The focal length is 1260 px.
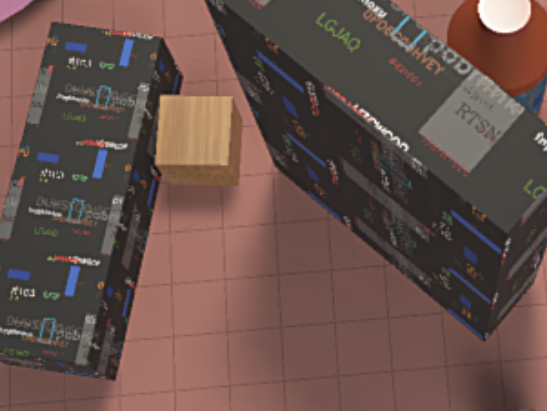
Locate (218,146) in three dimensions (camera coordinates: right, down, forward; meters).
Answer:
(-0.034, -0.038, 0.818)

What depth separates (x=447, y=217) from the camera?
0.590 metres

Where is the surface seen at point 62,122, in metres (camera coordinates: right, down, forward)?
(-0.129, -0.051, 0.808)

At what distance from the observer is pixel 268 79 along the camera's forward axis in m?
0.639

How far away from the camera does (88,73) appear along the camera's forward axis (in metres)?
0.815

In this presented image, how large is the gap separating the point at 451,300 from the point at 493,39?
0.539ft

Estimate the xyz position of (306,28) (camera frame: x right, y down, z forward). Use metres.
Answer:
(0.015, -0.080, 0.571)

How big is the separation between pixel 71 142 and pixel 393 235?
212mm

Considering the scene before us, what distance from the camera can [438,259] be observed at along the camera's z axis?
0.692m

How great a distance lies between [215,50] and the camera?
886 millimetres

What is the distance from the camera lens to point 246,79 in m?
0.681

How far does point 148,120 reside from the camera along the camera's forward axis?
0.814 metres

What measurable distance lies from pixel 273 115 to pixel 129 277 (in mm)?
178

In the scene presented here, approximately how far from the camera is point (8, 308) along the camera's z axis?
30.75 inches

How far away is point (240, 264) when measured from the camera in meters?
0.843
